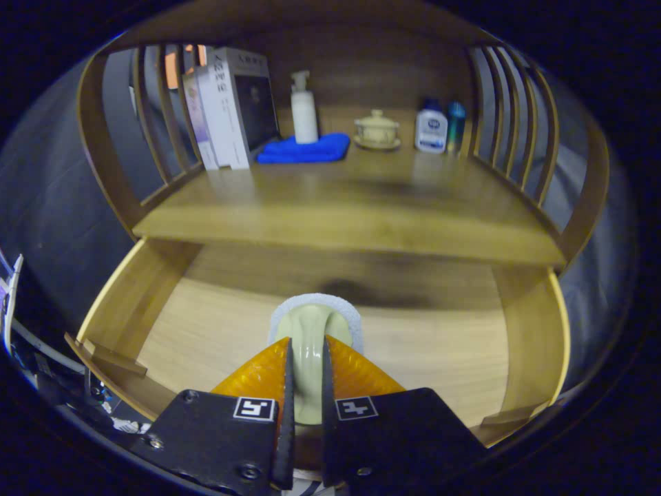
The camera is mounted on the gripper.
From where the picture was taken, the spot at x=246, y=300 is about 10.6 inches away.
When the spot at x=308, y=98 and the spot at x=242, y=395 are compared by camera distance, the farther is the spot at x=308, y=98.
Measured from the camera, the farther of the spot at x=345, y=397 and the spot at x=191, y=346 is the spot at x=191, y=346.
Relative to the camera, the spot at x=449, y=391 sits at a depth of 6.4 inches.
